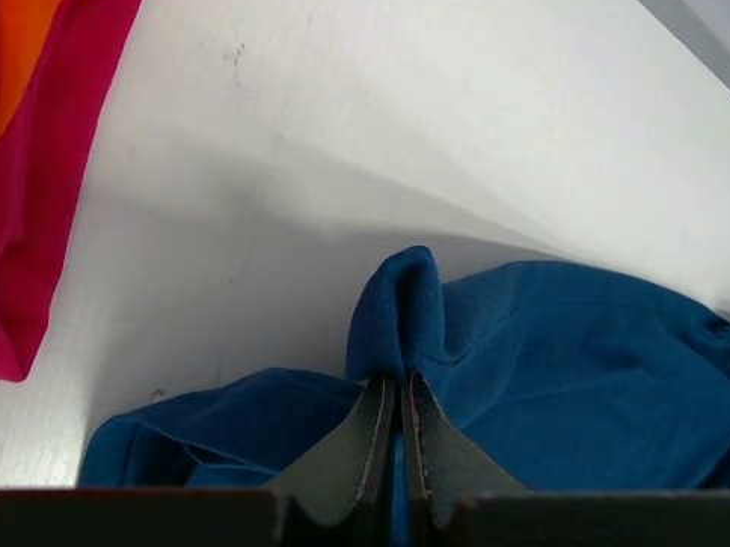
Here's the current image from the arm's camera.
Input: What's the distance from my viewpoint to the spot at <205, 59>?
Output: 19.3 centimetres.
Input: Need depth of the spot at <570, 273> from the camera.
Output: 29.1 centimetres.
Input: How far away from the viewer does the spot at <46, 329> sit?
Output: 16.6 centimetres.
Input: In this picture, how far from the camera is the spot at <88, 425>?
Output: 18.7 centimetres.
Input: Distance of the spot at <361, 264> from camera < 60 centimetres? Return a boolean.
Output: True
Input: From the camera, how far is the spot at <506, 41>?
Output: 25.7 centimetres.
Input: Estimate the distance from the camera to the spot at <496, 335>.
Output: 27.3 centimetres.
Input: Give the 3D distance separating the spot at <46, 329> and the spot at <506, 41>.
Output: 20.8 centimetres.
